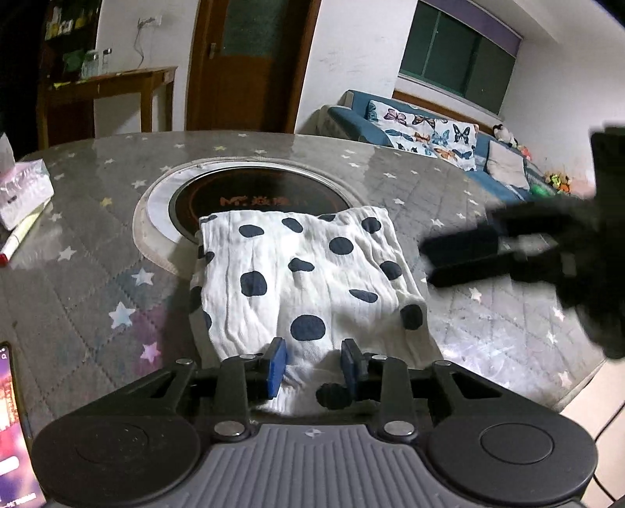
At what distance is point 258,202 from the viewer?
1.128 ft

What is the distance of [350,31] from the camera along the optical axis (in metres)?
1.584

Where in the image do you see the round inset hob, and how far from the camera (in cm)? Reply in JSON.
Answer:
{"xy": [250, 199], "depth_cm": 34.7}

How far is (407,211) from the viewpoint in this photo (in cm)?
40.3

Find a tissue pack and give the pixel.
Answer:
(23, 192)

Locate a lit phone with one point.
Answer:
[12, 430]

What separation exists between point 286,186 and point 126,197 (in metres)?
0.220

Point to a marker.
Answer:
[19, 238]

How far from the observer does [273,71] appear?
6.112 ft

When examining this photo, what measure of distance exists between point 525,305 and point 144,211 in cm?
47.2

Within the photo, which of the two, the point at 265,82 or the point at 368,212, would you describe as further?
the point at 265,82

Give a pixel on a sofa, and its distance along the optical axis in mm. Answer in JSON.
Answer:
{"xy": [429, 129], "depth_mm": 2021}

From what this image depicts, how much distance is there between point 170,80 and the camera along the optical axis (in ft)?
4.733

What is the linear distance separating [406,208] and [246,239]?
287 mm

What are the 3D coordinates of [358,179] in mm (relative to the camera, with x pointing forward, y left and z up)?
(461, -74, 155)

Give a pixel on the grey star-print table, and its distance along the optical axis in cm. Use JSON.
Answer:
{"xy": [97, 296], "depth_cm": 18.5}

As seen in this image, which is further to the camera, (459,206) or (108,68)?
(108,68)

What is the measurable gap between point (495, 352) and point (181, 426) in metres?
0.261

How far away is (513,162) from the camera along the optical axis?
232.5 centimetres

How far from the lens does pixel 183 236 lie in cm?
26.7

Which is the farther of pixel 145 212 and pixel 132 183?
pixel 132 183

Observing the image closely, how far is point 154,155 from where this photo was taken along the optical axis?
410 mm

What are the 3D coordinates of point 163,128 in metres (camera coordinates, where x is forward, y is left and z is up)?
(1.787, 1.143, 1.101)
